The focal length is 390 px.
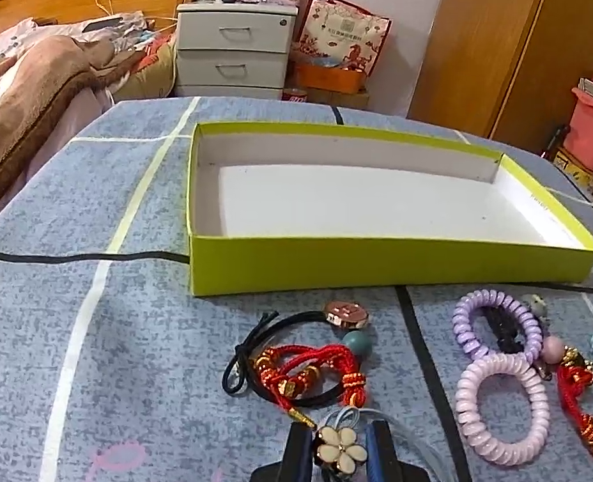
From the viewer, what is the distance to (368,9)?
155.8 cm

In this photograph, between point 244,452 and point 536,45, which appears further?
point 536,45

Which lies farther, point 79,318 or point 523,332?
point 523,332

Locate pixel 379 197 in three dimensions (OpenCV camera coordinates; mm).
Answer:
(59, -33, 281)

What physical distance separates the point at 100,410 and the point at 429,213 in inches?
9.44

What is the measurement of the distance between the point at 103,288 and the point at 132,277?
0.052 ft

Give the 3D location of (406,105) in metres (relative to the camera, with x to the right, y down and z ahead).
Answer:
(0.517, -0.698, 1.835)

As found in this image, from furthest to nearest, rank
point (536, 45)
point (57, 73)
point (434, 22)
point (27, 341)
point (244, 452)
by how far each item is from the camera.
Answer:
point (434, 22) > point (536, 45) > point (57, 73) > point (27, 341) > point (244, 452)

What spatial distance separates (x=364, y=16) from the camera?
4.801 feet

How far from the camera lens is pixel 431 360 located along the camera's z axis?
0.546ft

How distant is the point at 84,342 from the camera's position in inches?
5.92

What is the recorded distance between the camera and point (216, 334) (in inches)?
6.49

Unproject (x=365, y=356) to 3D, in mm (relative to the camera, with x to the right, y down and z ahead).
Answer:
(29, 49, 162)

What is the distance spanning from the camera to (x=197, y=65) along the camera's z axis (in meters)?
1.262

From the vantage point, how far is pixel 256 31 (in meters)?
1.198

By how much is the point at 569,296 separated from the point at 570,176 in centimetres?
31.4

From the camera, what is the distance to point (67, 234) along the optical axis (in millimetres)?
209

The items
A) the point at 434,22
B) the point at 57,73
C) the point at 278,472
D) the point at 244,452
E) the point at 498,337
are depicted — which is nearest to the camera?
the point at 278,472

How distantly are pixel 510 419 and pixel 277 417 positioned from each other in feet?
0.346

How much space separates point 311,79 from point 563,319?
1.527 metres

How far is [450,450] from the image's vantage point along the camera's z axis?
128mm

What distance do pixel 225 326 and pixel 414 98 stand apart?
6.055 ft

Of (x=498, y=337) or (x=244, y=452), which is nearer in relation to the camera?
(x=244, y=452)
